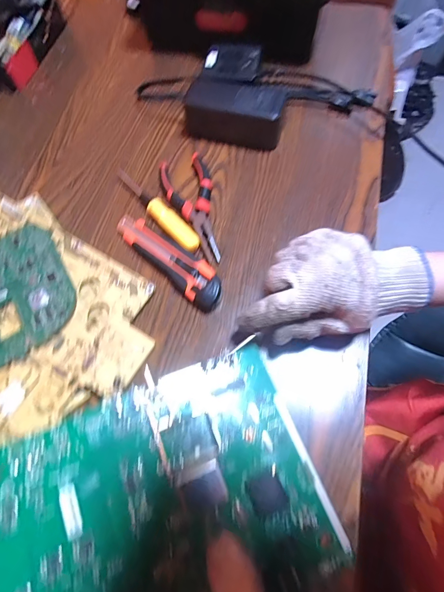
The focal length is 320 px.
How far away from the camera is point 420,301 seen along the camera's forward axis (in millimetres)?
278

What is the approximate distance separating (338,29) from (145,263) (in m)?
0.513

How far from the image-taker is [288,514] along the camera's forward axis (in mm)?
198

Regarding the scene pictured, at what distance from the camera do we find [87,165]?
44.5 centimetres

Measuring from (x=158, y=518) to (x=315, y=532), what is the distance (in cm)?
9.6

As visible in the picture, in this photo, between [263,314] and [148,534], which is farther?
[263,314]

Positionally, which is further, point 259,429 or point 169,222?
point 169,222

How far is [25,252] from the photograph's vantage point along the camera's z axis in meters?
0.368

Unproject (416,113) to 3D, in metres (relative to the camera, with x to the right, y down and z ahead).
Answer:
(0.823, -0.771, 1.348)

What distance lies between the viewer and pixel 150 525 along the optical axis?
0.185 metres

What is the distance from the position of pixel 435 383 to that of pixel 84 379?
512 mm

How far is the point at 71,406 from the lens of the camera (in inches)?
12.03

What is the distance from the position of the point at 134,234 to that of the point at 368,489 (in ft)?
1.500

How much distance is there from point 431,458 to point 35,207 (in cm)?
49.2

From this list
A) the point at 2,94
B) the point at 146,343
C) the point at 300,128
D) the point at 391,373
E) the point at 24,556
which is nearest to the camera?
the point at 24,556

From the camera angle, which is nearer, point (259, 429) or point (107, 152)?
point (259, 429)

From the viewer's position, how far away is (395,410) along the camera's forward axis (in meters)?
0.449

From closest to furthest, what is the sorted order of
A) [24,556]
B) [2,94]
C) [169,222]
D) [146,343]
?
[24,556] < [146,343] < [169,222] < [2,94]

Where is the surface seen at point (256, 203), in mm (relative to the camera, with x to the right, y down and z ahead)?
(42, -114, 394)

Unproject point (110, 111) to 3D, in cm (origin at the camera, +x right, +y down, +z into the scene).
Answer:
(-16.8, -27.8, 47.8)

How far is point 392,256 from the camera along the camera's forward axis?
11.24 inches

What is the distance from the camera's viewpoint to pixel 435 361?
0.599 meters

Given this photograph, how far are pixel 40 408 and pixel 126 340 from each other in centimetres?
9.9
